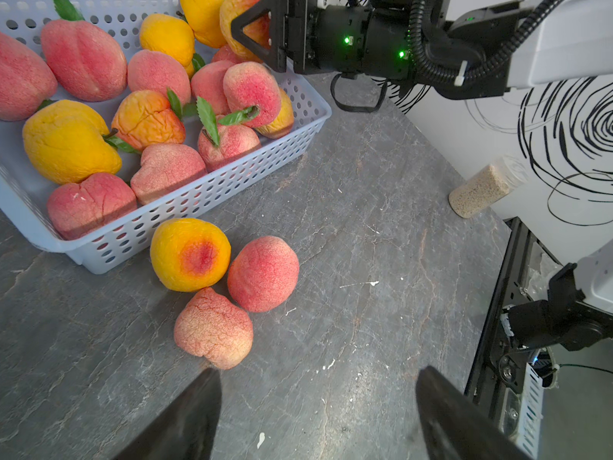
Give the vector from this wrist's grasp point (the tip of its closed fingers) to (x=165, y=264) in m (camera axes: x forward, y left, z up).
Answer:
(0.132, 0.125, 0.023)

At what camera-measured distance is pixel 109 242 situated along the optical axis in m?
0.22

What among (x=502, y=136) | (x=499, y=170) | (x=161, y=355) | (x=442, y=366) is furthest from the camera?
(x=502, y=136)

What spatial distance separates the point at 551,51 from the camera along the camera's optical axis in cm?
20.1

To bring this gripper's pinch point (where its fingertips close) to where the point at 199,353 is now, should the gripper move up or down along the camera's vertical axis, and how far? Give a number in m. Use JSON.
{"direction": "down", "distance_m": 0.044}

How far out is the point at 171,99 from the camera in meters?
0.29

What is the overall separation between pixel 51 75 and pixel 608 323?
0.71 m

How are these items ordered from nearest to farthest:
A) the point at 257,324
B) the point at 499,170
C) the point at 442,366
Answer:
the point at 257,324
the point at 442,366
the point at 499,170

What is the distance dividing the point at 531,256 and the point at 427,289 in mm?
360

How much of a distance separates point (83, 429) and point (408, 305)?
1.218 ft

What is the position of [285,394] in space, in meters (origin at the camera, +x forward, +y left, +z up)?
(0.268, 0.021, -0.161)

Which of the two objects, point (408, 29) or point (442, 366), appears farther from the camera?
point (442, 366)

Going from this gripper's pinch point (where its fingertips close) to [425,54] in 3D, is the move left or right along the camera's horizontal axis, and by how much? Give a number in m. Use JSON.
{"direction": "right", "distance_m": 0.105}

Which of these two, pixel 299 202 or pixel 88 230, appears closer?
pixel 88 230

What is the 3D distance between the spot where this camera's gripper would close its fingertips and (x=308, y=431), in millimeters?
218

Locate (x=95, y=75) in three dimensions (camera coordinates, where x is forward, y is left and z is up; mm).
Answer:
(289, 227, 156)

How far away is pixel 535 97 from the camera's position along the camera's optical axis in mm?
503

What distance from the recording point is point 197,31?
0.36 m

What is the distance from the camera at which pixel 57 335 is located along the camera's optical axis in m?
0.23

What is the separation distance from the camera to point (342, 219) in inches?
15.85

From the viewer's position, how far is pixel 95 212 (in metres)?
0.23

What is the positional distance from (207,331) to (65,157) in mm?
189

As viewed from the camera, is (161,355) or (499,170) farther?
(499,170)

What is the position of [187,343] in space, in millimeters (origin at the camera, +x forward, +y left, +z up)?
(214, 96, -87)

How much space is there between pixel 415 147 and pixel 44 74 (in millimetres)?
599

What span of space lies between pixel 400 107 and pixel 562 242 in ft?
1.64

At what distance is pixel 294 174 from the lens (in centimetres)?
40.3
